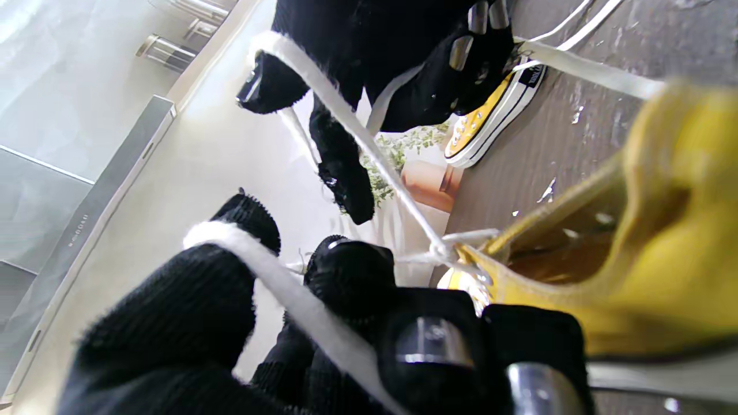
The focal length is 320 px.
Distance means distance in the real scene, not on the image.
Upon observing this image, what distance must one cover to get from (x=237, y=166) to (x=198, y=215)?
0.362ft

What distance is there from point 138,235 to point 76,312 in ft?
0.455

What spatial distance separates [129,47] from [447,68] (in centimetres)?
70.5

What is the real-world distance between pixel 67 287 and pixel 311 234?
0.379 meters

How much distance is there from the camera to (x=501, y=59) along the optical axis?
14.0 centimetres

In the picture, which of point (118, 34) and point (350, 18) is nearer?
point (350, 18)

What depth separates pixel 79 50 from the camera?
566mm

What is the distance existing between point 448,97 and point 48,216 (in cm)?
65.9

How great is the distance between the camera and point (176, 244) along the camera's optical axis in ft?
1.683

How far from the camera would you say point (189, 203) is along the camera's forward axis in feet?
1.772

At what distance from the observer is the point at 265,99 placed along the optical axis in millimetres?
113

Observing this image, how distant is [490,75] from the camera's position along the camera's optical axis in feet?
0.469

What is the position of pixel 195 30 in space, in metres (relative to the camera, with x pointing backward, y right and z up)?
(-0.614, -0.317, 0.380)

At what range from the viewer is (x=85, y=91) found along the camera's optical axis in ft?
1.803

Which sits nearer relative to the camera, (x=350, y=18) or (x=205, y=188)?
(x=350, y=18)

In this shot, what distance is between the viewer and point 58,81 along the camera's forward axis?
54.7cm

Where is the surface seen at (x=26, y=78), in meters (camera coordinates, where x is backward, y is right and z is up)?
(-0.542, -0.584, 0.258)

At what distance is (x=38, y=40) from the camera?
0.564 m

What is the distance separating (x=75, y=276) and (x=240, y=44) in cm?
50.9

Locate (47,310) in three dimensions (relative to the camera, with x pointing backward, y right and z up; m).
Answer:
(-0.466, -0.466, -0.130)
